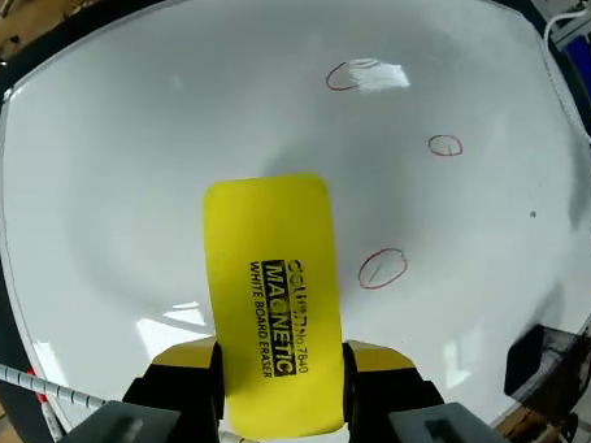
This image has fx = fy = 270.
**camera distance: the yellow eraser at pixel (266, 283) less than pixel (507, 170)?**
Yes

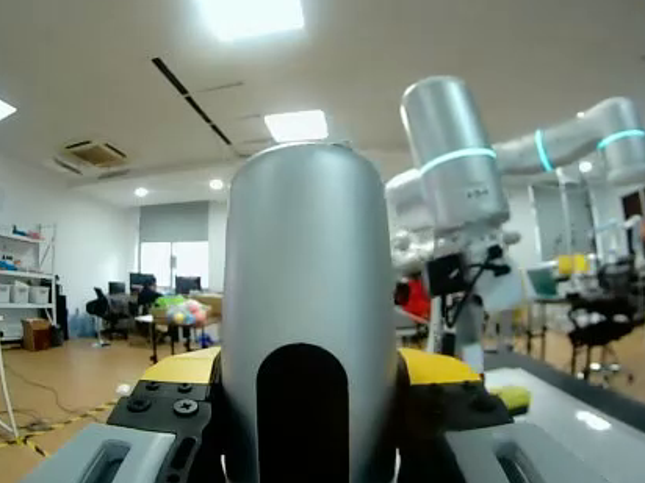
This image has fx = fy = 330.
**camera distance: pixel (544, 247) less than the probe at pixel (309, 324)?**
No

